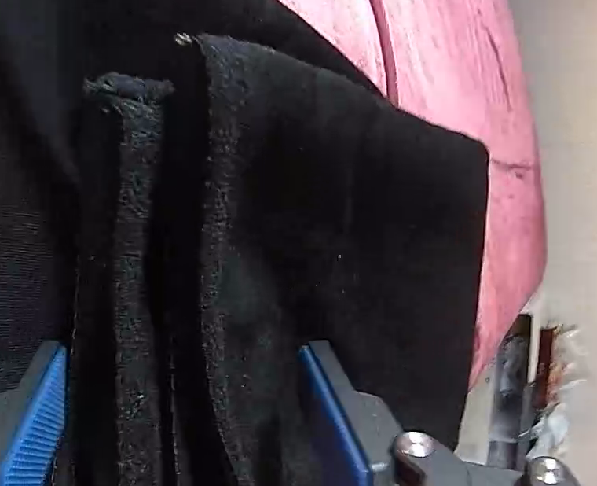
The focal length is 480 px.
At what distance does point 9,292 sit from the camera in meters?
0.117

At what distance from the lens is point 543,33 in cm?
173.0

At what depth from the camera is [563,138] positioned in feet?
5.782

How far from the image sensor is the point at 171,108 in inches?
4.67

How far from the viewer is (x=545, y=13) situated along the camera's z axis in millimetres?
1706

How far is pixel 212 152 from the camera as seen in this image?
4.59 inches

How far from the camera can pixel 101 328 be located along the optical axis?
0.117 metres

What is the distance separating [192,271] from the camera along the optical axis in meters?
0.122

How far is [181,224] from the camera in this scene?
0.121 metres

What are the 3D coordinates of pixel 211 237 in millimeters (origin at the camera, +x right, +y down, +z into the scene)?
(-22, -1, 120)
